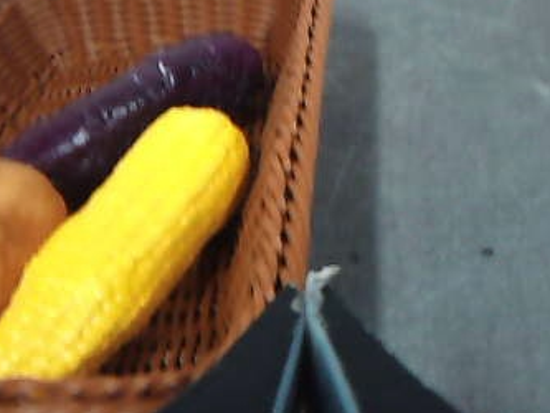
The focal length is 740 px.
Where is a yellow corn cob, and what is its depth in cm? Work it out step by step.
Location: (94, 283)
Opposite edges: (72, 218), (164, 296)
Size in the image = sqrt((164 - 72)^2 + (296 - 218)^2) = 121 px
True size ≈ 4.1 cm
Distance from the camera = focal length * true size / size in the image = 740 * 4.1 / 121 = 25.1 cm
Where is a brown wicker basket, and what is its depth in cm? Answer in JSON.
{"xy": [32, 30], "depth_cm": 41.1}
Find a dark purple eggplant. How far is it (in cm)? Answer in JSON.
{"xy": [76, 146], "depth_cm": 30.3}
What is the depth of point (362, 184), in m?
0.34
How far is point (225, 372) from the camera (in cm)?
9.4
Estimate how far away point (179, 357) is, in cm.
26.3
